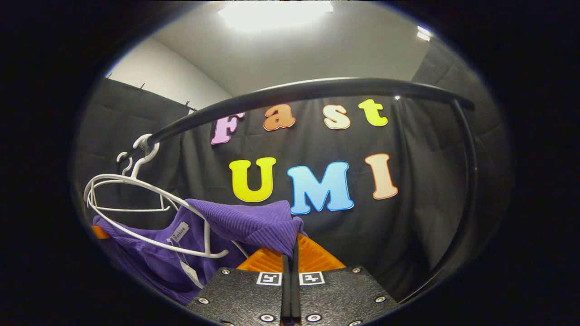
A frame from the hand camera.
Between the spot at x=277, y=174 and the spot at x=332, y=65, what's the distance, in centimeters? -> That's roughly 247.3 cm.
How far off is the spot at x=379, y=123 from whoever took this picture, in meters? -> The camera is 0.851 m from the spot at x=379, y=123.
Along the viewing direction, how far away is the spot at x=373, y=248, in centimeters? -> It's about 63.2 cm away.
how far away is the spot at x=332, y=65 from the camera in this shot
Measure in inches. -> 74.9 in, roughly.
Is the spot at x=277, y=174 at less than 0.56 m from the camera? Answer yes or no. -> no
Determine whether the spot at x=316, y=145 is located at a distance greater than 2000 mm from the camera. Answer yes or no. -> no
